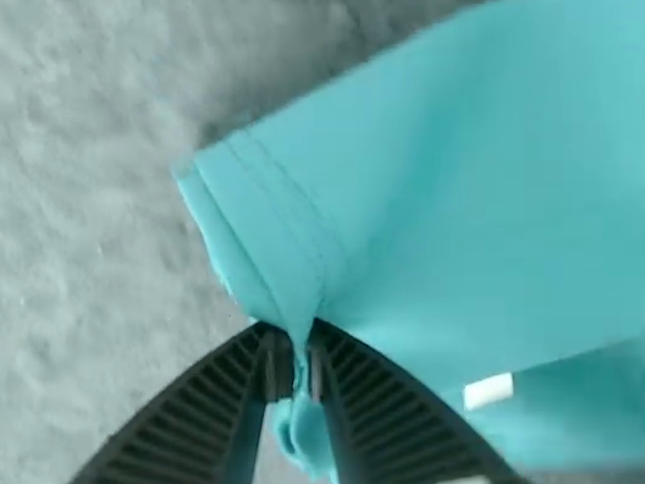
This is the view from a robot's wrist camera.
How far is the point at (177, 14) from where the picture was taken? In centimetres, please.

18.2 cm

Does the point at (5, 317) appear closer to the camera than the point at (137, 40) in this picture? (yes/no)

no

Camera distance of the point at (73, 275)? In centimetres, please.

21.1 cm

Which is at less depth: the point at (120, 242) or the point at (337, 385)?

the point at (337, 385)

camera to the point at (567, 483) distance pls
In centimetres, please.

22.9 cm

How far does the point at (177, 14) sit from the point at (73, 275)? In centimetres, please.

10.3 cm

